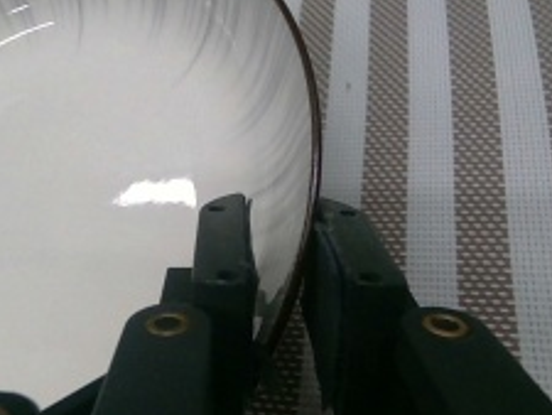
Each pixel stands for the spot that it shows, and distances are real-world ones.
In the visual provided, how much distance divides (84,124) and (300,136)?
0.085 metres

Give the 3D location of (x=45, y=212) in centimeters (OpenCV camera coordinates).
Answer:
(-7.0, 0.1, 15.7)

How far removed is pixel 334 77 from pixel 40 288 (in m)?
0.106

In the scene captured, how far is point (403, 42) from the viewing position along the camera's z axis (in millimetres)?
164

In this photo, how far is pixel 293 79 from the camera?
4.36 inches

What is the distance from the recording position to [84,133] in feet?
0.528

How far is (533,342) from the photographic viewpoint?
0.113m

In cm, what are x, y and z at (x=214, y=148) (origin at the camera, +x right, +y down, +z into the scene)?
(-1.6, -1.5, 13.7)

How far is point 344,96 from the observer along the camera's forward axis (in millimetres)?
158

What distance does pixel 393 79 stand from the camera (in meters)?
0.157

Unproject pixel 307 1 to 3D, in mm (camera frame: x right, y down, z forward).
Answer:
(10, -69, 183)

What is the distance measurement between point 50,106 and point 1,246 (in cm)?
4.7

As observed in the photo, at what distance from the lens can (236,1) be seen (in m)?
0.131

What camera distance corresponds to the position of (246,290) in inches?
2.90

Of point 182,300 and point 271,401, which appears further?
point 271,401

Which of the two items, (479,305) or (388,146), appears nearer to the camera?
(479,305)

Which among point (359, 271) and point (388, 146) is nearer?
point (359, 271)

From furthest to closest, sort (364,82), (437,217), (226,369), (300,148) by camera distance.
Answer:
1. (364,82)
2. (437,217)
3. (300,148)
4. (226,369)

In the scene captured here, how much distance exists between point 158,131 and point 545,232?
101 millimetres

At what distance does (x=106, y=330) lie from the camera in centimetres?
13.0

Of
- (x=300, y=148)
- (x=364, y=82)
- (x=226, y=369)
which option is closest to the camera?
(x=226, y=369)

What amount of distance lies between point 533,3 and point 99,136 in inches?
5.23

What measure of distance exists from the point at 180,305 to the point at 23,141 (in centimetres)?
12.3
